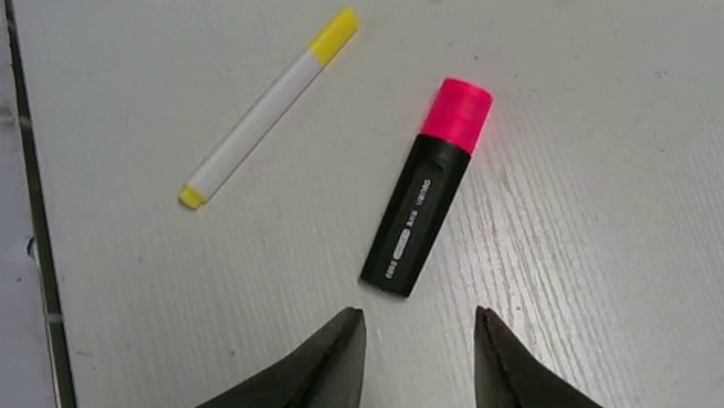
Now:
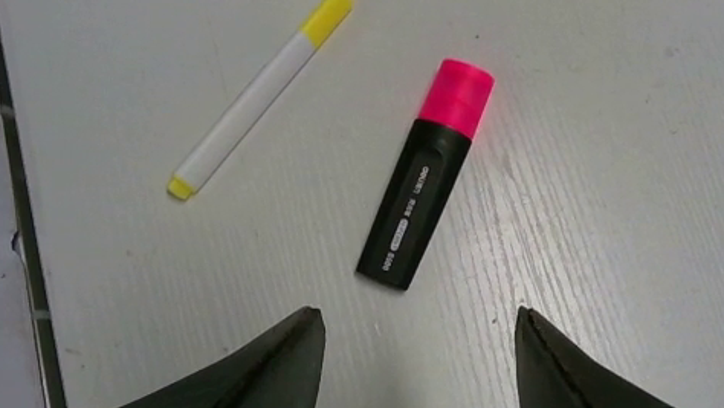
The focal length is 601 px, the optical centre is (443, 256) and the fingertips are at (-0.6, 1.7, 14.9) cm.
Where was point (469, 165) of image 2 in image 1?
[468, 179]
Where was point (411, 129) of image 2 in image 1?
[414, 143]
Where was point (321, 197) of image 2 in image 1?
[327, 208]
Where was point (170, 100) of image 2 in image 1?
[182, 113]
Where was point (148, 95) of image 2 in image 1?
[161, 108]
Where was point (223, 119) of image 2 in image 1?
[234, 132]
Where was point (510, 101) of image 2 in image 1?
[508, 119]
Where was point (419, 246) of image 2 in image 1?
[420, 255]
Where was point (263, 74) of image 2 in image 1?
[273, 89]
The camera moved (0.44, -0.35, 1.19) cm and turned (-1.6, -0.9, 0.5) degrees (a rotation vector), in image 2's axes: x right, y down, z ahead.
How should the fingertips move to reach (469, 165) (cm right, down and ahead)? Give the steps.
In image 1: (468, 179)
Lens distortion: small
Without the rotation = (468, 179) rotated by (1.6, 0.9, -0.5) degrees = (477, 162)
Disparity in x = 477 - 469 = 8 px, too small to triangulate
Estimated depth ≈ 27.6 cm
Right of the camera = (x - centre x) × depth / focal length = (469 - 443) × 27.6 / 601 = 1.2 cm
Down from the camera = (y - centre y) × depth / focal length = (165 - 256) × 27.6 / 601 = -4.2 cm
Offset = (right, down, depth) - fingertips = (1.2, -4.2, 27.6) - (-0.6, 1.7, 14.9) = (1.8, -5.9, 12.7) cm
Would closing now pinch that exact spot? no
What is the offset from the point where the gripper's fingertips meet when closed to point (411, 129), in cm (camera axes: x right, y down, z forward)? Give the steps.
In image 1: (414, 143)
Lens distortion: small
Without the rotation = (414, 143) rotated by (1.6, 0.9, -0.5) degrees = (422, 126)
Disparity in x = 422 - 411 = 11 px
Pixels from centre = 422 - 443 = -21 px
Depth = (focal length × move right - pixels from centre × move ahead) / disparity = (601 × 0.44 - (-21) × 1.19) / 11 = (264.44 - (-24.99)) / 11 = 289.43 / 11 = 26.3 cm
Right of the camera = (x - centre x) × depth / focal length = (411 - 443) × 26.3 / 601 = -1.4 cm
Down from the camera = (y - centre y) × depth / focal length = (129 - 256) × 26.3 / 601 = -5.6 cm
Offset = (right, down, depth) - fingertips = (-1.4, -5.6, 26.3) - (-0.6, 1.7, 14.9) = (-0.8, -7.3, 11.4) cm
Would closing now pinch that exact spot? no
